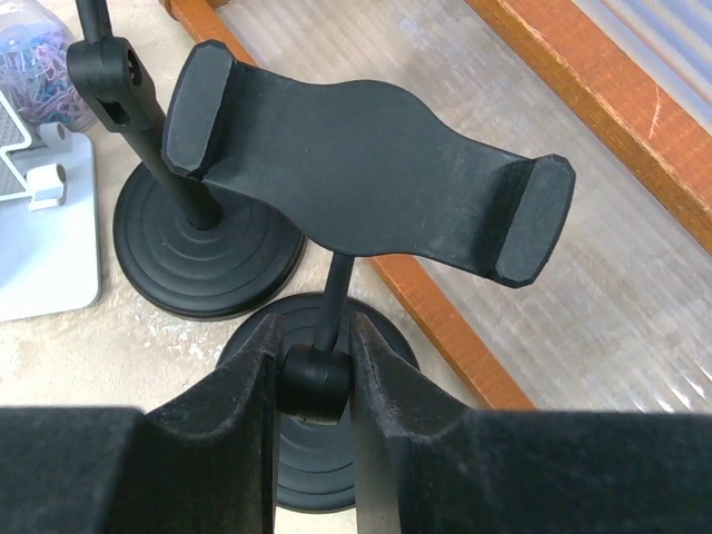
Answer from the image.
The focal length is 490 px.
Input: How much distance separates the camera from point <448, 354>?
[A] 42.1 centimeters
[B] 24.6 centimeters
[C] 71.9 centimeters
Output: [B]
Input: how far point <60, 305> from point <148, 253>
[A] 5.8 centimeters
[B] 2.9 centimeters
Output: [A]
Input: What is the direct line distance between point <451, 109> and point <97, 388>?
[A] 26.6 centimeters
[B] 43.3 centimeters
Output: [A]
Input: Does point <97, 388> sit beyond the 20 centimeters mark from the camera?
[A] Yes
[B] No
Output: [A]
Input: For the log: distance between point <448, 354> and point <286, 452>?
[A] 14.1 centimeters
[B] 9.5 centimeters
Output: [B]
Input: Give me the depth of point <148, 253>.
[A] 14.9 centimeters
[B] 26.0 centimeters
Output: [B]
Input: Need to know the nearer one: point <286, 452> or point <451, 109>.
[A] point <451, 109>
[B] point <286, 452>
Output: [B]
